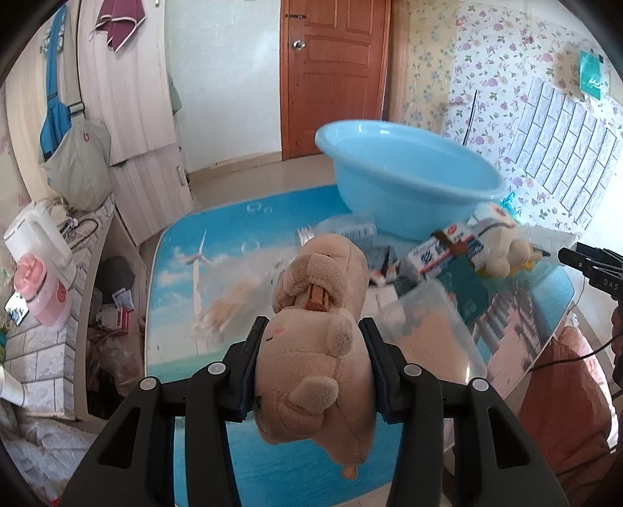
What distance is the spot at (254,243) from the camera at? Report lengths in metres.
0.267

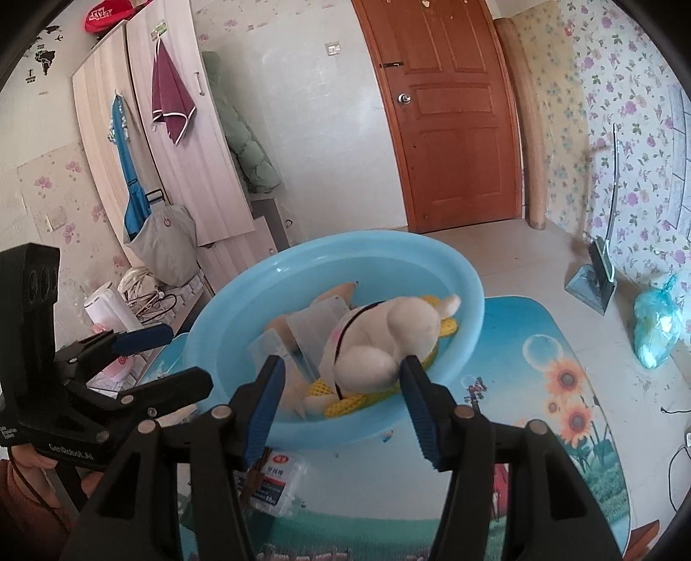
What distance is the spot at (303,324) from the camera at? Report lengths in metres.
0.247

